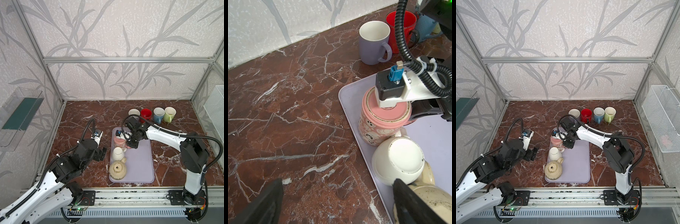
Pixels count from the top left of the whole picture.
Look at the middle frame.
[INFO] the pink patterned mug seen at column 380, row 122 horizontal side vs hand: right
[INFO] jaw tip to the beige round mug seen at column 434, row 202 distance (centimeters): 18.0
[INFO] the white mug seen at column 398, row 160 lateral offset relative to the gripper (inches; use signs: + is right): 3.7
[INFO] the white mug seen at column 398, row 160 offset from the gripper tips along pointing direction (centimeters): 8.3
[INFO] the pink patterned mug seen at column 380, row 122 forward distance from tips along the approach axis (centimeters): 12.2
